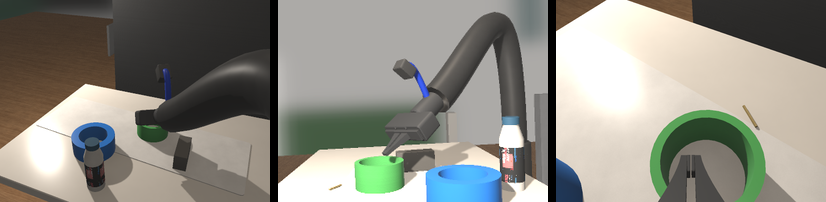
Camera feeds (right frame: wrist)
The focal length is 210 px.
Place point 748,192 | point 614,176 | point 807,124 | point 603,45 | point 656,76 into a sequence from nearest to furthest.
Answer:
point 748,192, point 614,176, point 807,124, point 656,76, point 603,45

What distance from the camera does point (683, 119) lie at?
189mm

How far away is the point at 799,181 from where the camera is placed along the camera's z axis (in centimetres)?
19.7

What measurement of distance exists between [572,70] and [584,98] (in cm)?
6.3

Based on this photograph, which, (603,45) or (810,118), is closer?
(810,118)

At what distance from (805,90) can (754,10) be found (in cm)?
42.5

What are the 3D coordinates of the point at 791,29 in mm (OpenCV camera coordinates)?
(282, -201, 579)

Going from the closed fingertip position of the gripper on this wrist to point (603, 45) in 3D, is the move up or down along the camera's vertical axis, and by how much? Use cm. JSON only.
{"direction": "up", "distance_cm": 13.5}

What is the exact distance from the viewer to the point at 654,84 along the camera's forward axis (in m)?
0.281

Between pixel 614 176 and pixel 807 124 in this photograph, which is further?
pixel 807 124

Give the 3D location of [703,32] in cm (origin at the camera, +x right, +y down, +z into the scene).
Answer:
(2.2, -11.4, 34.4)

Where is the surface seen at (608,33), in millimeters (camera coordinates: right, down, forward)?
(-144, -119, 360)

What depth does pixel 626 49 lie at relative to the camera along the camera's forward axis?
331mm

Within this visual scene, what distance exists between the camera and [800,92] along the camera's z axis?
0.855 feet

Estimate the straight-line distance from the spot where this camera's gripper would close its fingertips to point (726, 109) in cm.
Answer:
11.2

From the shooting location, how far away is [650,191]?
200mm

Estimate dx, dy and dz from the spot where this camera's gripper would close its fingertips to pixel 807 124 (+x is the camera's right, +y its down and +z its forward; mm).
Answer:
(133, -17, 80)

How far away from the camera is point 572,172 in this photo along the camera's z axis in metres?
0.208

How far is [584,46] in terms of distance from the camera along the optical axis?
339mm

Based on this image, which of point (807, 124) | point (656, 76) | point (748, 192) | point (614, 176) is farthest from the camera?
point (656, 76)

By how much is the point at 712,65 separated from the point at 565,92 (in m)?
0.208

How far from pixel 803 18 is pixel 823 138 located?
43.5cm

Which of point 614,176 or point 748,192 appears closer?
point 748,192

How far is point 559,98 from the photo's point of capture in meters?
0.277

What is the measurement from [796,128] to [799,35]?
0.447m

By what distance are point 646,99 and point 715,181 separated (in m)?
0.131

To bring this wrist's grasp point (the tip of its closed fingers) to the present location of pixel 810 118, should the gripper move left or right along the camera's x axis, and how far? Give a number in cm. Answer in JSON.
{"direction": "right", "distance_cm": 13.8}
